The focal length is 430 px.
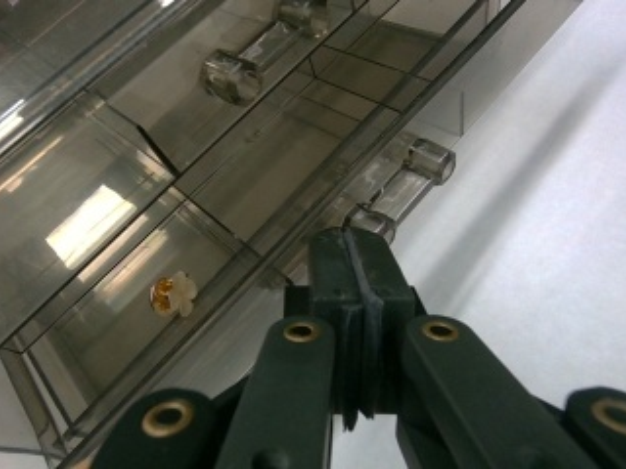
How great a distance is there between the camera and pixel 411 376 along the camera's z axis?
2.61 inches

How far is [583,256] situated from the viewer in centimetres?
14.6

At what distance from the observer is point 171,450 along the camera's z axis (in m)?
0.051

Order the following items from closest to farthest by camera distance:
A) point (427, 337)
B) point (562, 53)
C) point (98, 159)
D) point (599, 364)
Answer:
1. point (427, 337)
2. point (98, 159)
3. point (599, 364)
4. point (562, 53)

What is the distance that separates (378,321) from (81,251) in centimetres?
7.2

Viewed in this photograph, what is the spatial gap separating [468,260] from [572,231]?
37 millimetres

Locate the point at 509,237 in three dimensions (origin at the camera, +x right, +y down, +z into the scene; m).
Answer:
(0.072, 0.001, 0.156)

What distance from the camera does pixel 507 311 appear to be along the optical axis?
14.3 centimetres

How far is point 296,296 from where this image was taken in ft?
0.283

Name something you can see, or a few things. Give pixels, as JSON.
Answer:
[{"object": "clear cylindrical drawer handle", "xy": [403, 186]}]

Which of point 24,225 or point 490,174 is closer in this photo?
point 24,225

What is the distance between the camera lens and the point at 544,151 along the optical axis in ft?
0.563

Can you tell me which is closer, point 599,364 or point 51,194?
point 51,194

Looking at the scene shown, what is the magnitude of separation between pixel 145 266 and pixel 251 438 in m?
0.154

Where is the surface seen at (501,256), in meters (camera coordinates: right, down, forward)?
(0.068, 0.008, 0.154)

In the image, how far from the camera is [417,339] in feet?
0.222

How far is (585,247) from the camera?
0.147 meters
